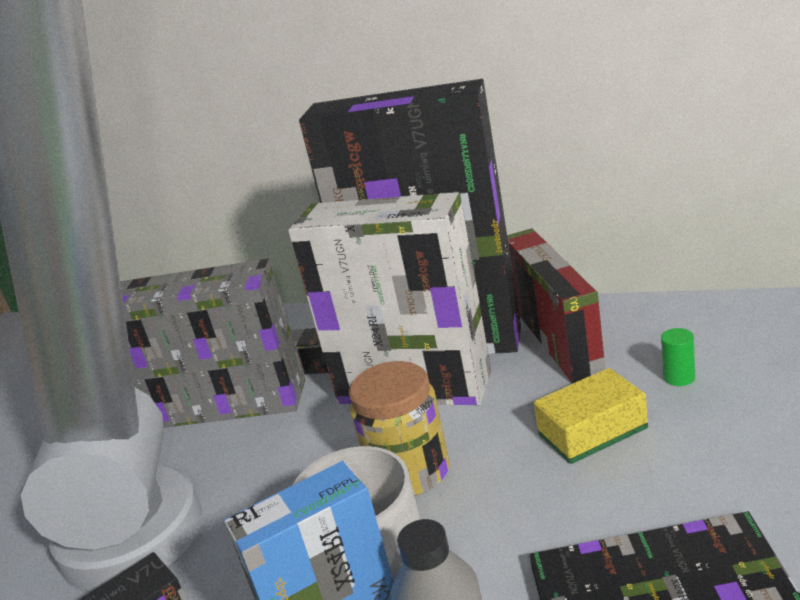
Query: Would you say the jar @ [401, 419] sits under 100 cm away from the camera?
Result: Yep
Query: Depth to the box @ [557, 305], please.
Result: The depth is 84.8 cm.
Query: Estimate the distance between the camera and the spot at [116, 490].
Result: Roughly 70.6 cm.
Query: what depth is the spot at [181, 382] at
Result: Estimated at 92.0 cm.
Query: Am I right that the spot at [595, 105] is closer to the camera than the spot at [104, 527], or not?
Result: Nope
Query: Depth reading at the spot at [503, 333]?
Result: Roughly 93.6 cm.
Query: I want to know how far the spot at [417, 95] is from the camera.
Result: 84.5 cm, roughly.
